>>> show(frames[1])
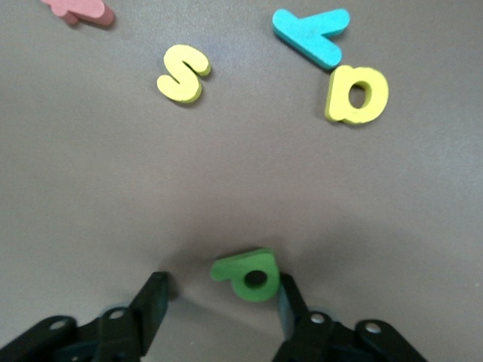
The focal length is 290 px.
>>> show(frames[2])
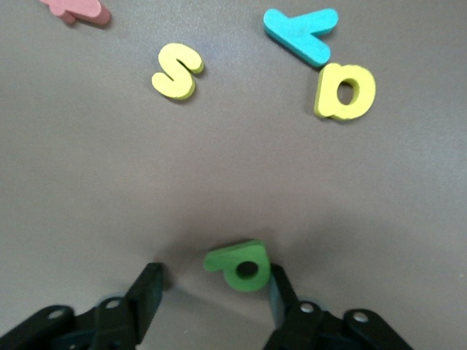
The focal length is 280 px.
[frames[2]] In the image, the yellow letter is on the right.
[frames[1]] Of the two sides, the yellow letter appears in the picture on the right.
